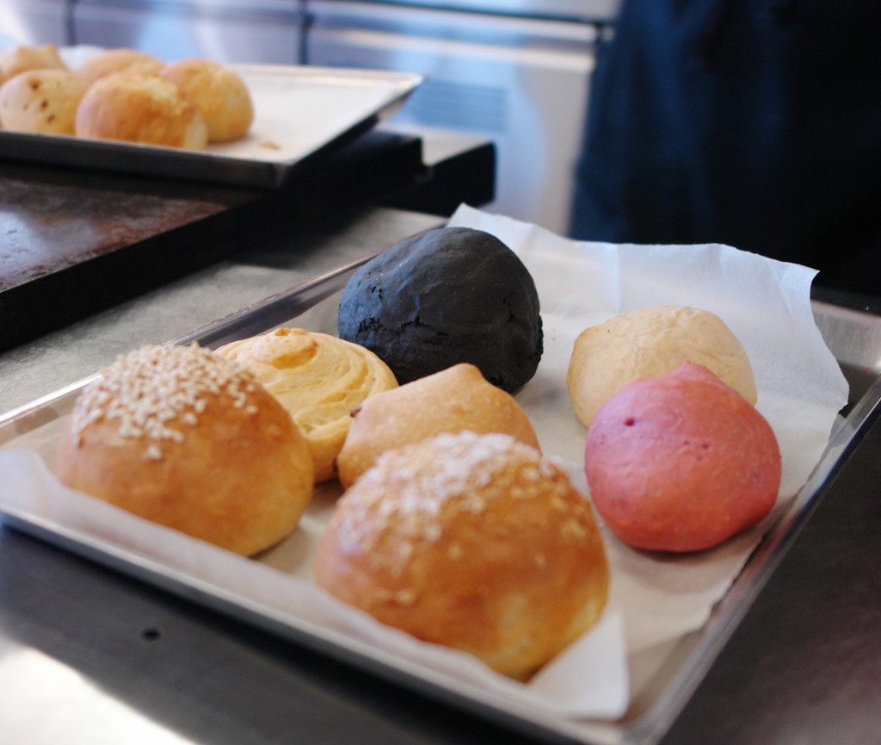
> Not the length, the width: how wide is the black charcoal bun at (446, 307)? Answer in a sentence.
The black charcoal bun at (446, 307) is approximately 9.7 centimeters in width.
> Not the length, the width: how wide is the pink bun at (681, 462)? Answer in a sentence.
The pink bun at (681, 462) is approximately 7.7 centimeters in width.
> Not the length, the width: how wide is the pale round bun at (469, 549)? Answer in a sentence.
The pale round bun at (469, 549) is approximately 9.5 centimeters in width.
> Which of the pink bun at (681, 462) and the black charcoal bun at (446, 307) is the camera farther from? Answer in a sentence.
Comparing how far the pink bun at (681, 462) and the black charcoal bun at (446, 307) are from the camera, the farther is the black charcoal bun.
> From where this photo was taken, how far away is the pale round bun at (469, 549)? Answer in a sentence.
Looking through the camera, the pale round bun at (469, 549) is about 40.2 centimeters away.
